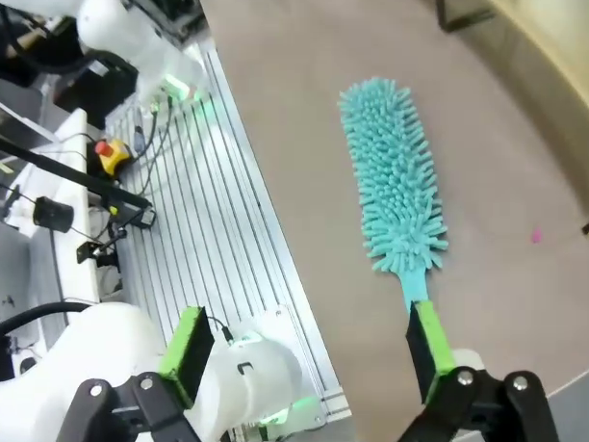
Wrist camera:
Give the depth of the duster near (392, 175) relative to the camera. Tell me briefly.
About 44.5 cm from the camera.
Quick check: how far is the point at (460, 397) from the point at (57, 324)? Answer in a sentence.
It comes to 97.5 cm.
For this image, is the camera closer to the point at (193, 85) or not, when compared with the point at (368, 403)?
No
Check whether the point at (460, 397) lies at a greater depth than the point at (57, 324).
No
Say whether the point at (63, 377) is located less than 40 cm from the camera that shot this.
Yes
